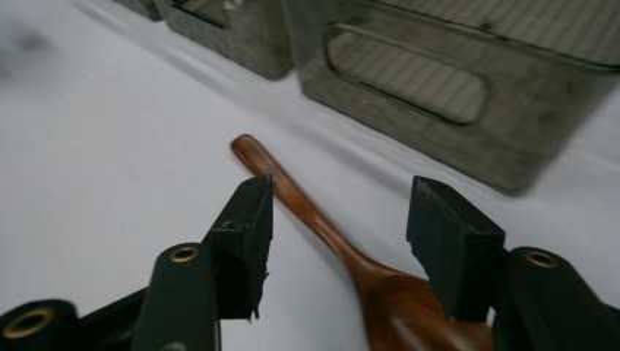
The real-world distance between the spot at (x=607, y=195) and the spot at (x=439, y=104) is approximately 4 in.
The real-world distance between the spot at (x=524, y=116) and the spot at (x=94, y=114) is approximately 11 in.
The real-world distance between the spot at (x=508, y=192) and the spot at (x=398, y=101) is approximately 3 in.
